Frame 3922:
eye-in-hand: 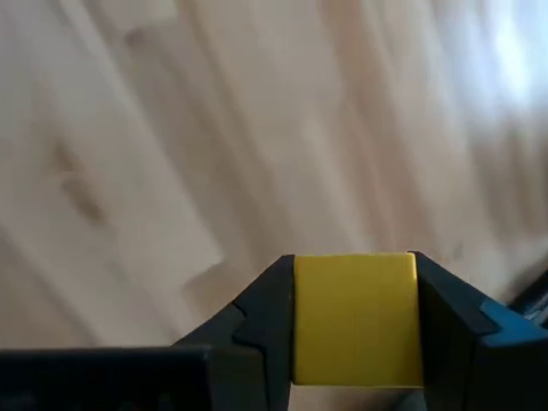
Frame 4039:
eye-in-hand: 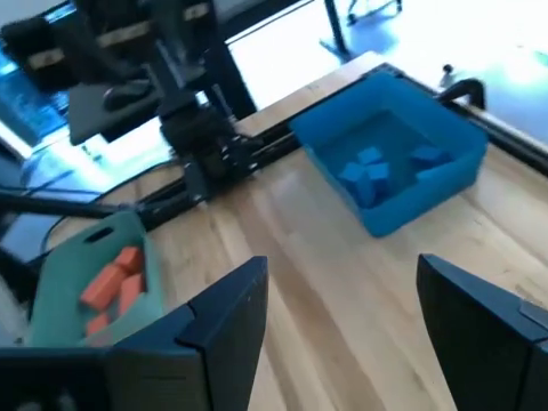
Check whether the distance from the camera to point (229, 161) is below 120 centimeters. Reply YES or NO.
YES
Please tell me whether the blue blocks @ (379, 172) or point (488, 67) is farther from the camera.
Point (488, 67) is the more distant one.
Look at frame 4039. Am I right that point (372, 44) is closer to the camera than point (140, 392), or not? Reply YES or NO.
NO
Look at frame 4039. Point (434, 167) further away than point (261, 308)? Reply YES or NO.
YES
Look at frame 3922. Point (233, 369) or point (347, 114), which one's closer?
Going with point (233, 369).
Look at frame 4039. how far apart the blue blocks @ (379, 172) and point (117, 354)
roughly 49.3 centimeters
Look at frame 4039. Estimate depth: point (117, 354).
About 3.9 centimeters.
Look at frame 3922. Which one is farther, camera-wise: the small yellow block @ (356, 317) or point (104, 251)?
The farther one is point (104, 251).
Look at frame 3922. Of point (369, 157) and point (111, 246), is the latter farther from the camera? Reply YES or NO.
NO
